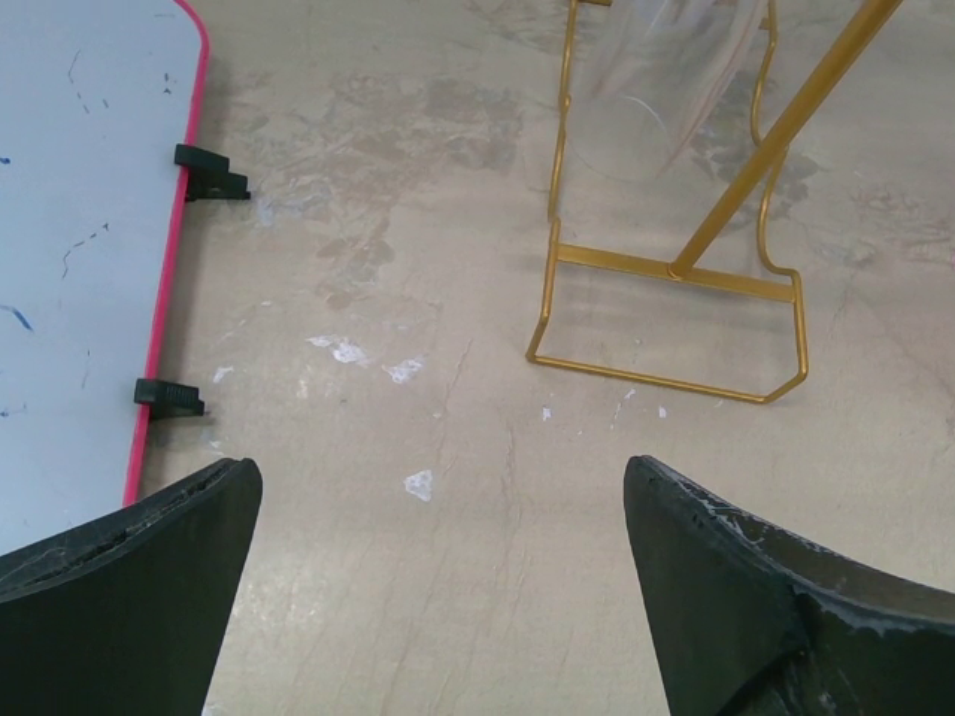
The whiteboard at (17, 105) — left of the gripper or not?
[A] No [B] Yes
Answer: B
From where this photo was taken, how far away is the whiteboard?
[A] 3104 mm [B] 315 mm [C] 1448 mm [D] 675 mm
Answer: B
